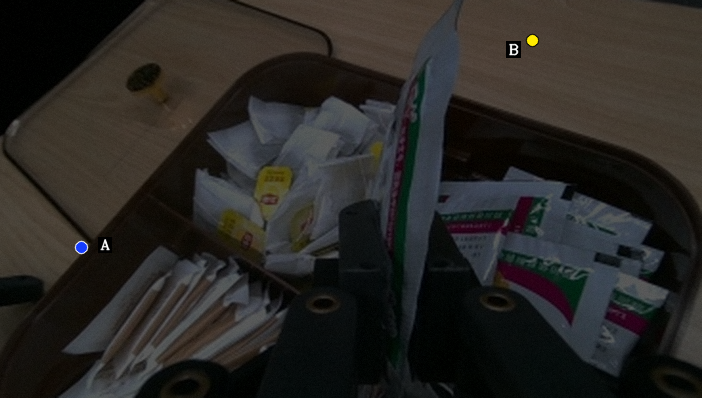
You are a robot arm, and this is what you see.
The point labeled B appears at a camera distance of 0.308 m.
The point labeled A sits 0.305 m from the camera.
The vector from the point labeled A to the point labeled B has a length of 0.367 m.
